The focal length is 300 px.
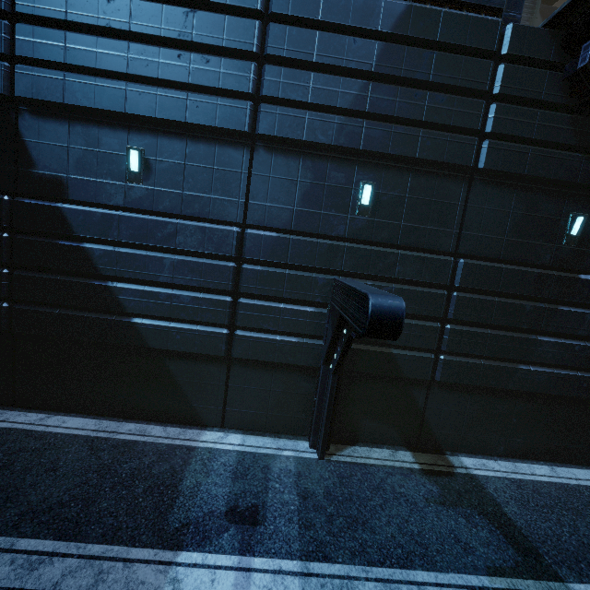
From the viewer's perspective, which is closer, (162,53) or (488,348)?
(162,53)

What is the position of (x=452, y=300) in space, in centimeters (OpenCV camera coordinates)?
(447, 17, 838)

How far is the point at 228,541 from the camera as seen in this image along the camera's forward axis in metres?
5.48

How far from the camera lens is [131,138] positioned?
7.68 metres

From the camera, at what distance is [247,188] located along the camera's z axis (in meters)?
8.14

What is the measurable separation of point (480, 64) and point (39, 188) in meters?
11.9

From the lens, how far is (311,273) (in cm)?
816

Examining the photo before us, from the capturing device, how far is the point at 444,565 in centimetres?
558

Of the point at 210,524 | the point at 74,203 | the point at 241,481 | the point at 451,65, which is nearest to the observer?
the point at 210,524

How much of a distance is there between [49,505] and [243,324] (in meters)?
5.28

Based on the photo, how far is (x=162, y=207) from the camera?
7930 millimetres

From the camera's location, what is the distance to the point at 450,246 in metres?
8.33

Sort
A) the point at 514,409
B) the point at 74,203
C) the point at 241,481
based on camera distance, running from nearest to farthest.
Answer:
the point at 241,481, the point at 74,203, the point at 514,409

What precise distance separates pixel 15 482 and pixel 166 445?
2937 millimetres

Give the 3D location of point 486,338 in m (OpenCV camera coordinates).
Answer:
(5.52, 1.26, 8.51)

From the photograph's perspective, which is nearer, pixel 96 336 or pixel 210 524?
pixel 210 524

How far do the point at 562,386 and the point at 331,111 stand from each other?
33.9ft

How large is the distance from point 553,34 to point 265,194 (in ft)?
27.4

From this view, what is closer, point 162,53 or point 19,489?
point 19,489

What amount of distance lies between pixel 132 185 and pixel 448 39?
892cm

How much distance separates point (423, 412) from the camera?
9094 mm

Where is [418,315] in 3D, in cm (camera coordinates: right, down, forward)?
(350, 59, 839)

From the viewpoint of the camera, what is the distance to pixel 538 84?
7.63 metres
